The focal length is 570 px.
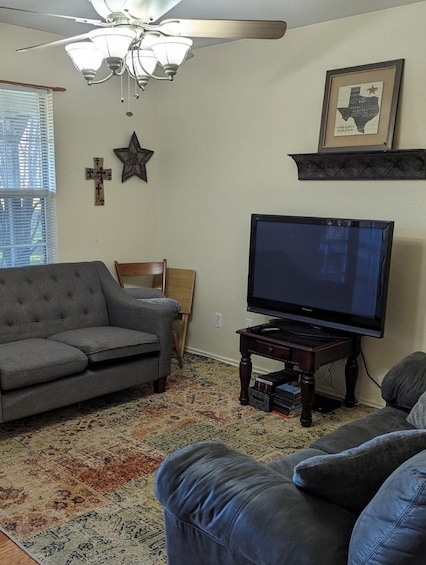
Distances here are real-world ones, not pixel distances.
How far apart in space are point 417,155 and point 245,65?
161 centimetres

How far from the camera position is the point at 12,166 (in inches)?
168

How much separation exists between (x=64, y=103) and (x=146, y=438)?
2.72 m

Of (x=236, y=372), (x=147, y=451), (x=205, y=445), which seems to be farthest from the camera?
(x=236, y=372)

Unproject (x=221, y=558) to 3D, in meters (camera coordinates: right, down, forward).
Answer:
(0.02, 0.78, 1.59)

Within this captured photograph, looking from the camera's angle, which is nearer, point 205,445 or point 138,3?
point 205,445

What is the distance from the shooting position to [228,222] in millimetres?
4754

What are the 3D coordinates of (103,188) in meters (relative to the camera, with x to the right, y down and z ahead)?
(-0.93, -0.79, 4.85)

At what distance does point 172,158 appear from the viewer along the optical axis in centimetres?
510

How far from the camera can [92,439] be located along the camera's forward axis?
11.0 feet

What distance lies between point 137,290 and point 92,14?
2092mm

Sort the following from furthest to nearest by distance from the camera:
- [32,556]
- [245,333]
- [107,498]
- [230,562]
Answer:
[245,333], [107,498], [32,556], [230,562]

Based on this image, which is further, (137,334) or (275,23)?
(137,334)

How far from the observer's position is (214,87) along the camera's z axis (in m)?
4.70

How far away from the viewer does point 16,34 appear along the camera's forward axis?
164 inches

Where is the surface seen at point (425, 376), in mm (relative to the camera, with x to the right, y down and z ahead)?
(1002, 446, 2736)

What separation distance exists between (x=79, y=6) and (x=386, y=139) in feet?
6.95

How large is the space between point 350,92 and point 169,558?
10.4ft

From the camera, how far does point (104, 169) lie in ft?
15.9

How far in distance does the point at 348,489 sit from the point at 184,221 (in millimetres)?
3811

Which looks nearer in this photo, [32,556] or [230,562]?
[230,562]

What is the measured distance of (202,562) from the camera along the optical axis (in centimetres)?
166

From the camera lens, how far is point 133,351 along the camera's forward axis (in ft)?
12.7
